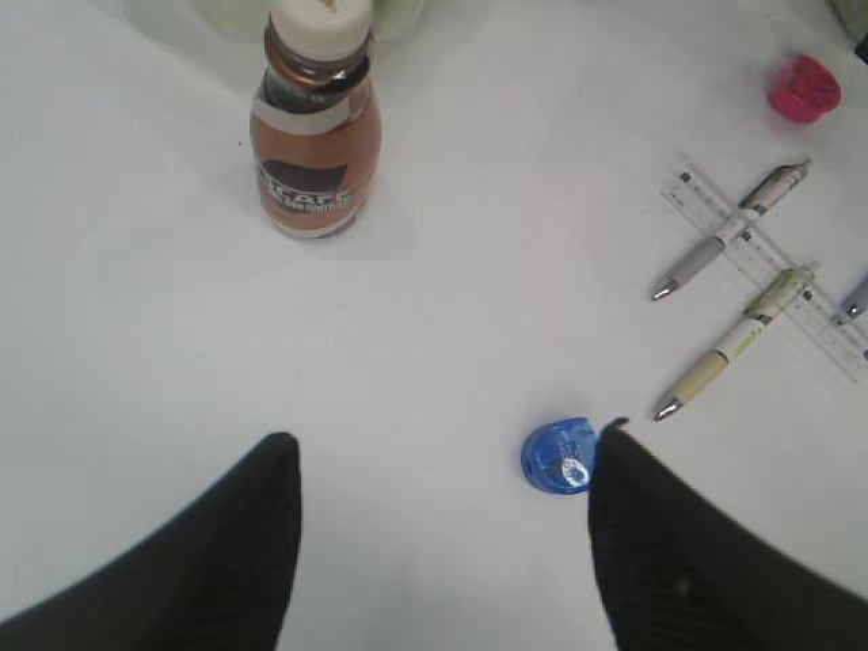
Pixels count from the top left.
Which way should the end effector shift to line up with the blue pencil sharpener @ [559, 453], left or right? Right.
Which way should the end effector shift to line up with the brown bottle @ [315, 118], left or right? Left.
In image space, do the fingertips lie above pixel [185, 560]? Yes.
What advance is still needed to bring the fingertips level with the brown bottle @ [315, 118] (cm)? 15.7 cm.
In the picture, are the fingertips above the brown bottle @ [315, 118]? No.
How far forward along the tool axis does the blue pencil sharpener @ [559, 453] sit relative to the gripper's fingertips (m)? 0.189 m.
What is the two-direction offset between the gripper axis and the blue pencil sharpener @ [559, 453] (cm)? Right: 6.0 cm, down: 12.0 cm.
